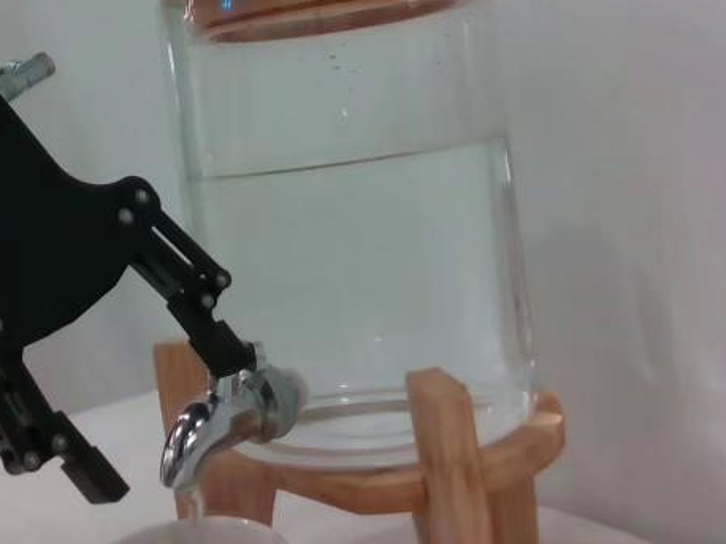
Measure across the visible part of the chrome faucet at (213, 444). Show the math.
Actual size ≈ 6.6 cm
Endpoints: (171, 489), (285, 369)
Size in the image = sqrt((285 - 171)^2 + (489 - 369)^2) = 166 px
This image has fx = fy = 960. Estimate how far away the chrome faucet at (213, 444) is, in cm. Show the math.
Depth = focal length * actual size / size in the image = 960 * 6.6 / 166 = 38.2 cm
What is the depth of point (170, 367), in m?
0.490
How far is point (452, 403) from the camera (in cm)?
35.6
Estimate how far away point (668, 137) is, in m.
0.482
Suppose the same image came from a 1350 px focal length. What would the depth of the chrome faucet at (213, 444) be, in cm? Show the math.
Depth = focal length * actual size / size in the image = 1350 * 6.6 / 166 = 53.7 cm
